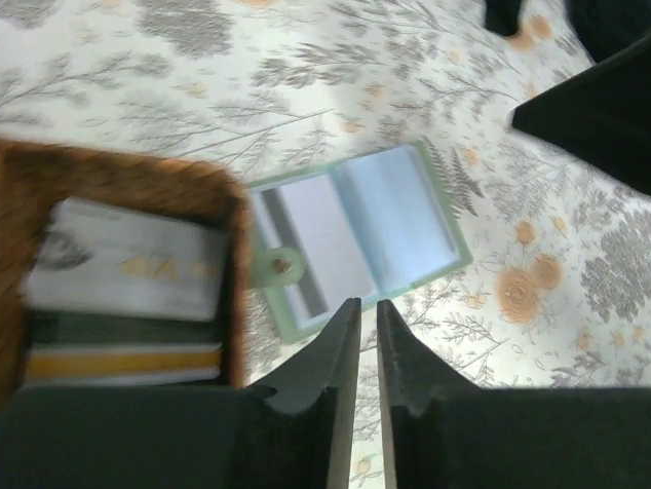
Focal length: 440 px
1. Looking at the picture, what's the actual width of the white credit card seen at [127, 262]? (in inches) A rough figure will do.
2 inches
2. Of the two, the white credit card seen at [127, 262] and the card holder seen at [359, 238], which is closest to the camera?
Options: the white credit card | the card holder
the white credit card
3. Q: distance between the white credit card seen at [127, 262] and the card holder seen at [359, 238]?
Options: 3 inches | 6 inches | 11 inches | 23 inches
6 inches
